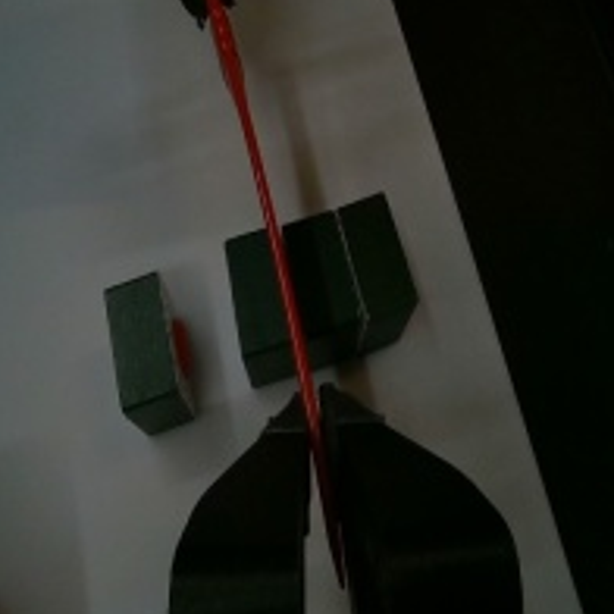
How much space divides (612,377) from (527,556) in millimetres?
70

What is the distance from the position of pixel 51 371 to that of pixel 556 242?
0.229 m

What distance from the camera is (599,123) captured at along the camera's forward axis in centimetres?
24.4

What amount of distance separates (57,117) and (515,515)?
25.2cm

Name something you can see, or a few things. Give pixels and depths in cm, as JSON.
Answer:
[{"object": "single block", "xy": [151, 355], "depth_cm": 16.9}]

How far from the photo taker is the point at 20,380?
20.1 centimetres

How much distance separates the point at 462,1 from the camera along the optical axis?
270mm

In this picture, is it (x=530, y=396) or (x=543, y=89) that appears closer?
(x=530, y=396)

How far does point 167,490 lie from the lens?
188 millimetres

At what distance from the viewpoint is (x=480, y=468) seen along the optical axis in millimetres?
192

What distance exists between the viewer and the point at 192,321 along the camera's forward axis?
209 mm

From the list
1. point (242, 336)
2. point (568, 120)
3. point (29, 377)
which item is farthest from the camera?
point (568, 120)

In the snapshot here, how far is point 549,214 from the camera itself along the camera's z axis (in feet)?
0.750

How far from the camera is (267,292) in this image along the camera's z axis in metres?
0.172

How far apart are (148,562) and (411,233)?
153mm

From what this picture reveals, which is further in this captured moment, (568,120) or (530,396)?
(568,120)

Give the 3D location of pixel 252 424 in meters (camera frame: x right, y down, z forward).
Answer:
(-0.023, 0.036, 0.196)

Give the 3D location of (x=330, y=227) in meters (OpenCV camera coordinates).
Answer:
(0.009, -0.022, 0.181)
